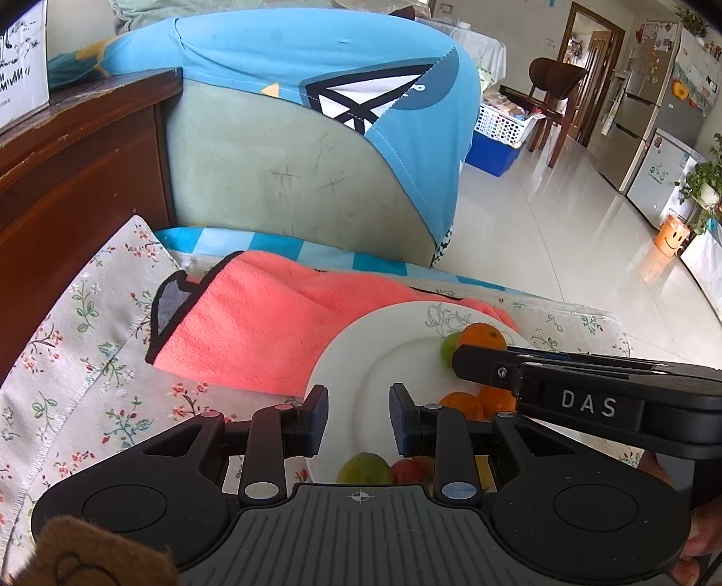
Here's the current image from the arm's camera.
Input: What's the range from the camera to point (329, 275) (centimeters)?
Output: 28.1 cm
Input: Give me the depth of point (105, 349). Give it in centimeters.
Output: 20.8 cm
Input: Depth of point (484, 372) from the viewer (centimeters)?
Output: 15.8 cm
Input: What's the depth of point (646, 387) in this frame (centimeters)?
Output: 6.7 cm
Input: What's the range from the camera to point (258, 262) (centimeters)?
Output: 26.9 cm
